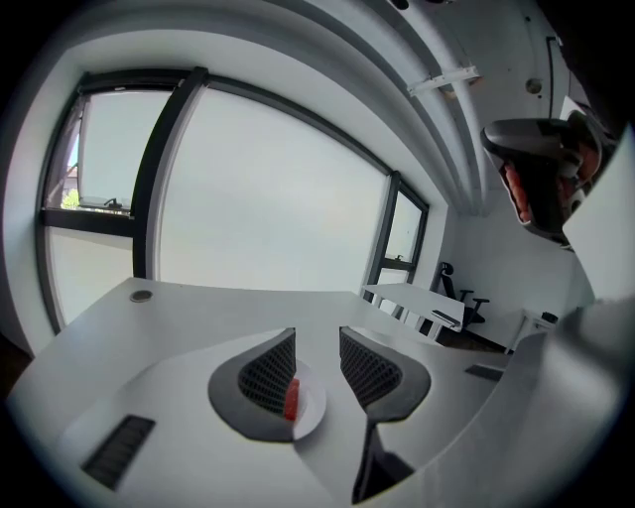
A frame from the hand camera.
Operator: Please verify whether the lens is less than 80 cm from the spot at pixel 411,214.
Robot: no
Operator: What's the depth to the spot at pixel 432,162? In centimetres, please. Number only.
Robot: 106.9
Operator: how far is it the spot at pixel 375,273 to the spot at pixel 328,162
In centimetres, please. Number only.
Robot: 101.6
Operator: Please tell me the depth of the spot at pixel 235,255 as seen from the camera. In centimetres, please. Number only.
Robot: 76.3
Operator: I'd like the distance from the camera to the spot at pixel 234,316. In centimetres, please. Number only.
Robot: 33.3
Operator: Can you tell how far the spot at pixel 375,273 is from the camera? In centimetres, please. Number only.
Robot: 133.7
